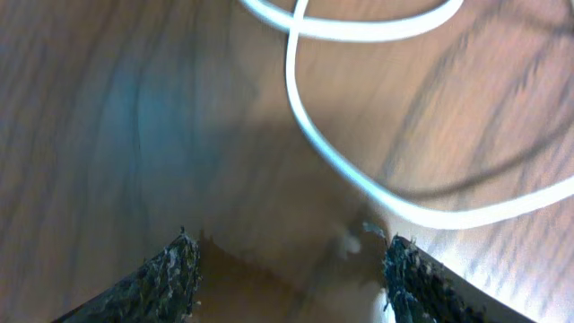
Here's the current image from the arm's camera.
(1) Quick one: depth of the spot at pixel x=239, y=223? Reply in plain English.
Solution: In camera coordinates, the spot at pixel x=239, y=223 has a depth of 10.1cm.
(2) Depth of the spot at pixel x=360, y=247 from the viewer? Reply in plain English.
Solution: The camera is separated from the spot at pixel x=360, y=247 by 10.1cm.
(3) Does the gap between the lens and the spot at pixel x=93, y=261 exceed 5cm?
Solution: yes
(4) Quick check: how far is the spot at pixel x=360, y=247 from the spot at pixel x=61, y=204? Reply in plain English.
Solution: Between the spot at pixel x=360, y=247 and the spot at pixel x=61, y=204, the distance is 10.5cm.
(5) Give me the depth of the spot at pixel x=127, y=239. Reply in plain English.
Solution: The camera sees the spot at pixel x=127, y=239 at a depth of 10.0cm.
(6) What is the distance between the camera and the spot at pixel x=61, y=204? Reply in plain English.
Solution: Along the camera's viewing axis, the spot at pixel x=61, y=204 is 10.0cm out.
(7) Work out how far the spot at pixel x=108, y=227 is from the camera's viewpoint. Reply in plain English.
Solution: Looking through the camera, the spot at pixel x=108, y=227 is about 10.0cm away.
